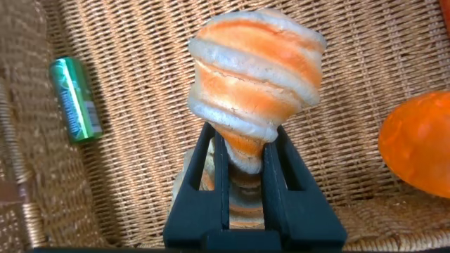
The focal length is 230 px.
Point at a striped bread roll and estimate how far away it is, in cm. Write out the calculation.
Location: (255, 51)
Opposite edges: (210, 122), (294, 23)
Apparent size = √((294 - 210)² + (122 - 23)²) = 130 px
Physical size ≈ 4.7 cm
Depth = focal length · physical size / apparent size = 230 · 4.7 / 130 = 8.3 cm
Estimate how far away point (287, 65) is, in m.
0.081
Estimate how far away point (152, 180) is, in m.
0.237
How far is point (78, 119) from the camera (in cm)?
22.3
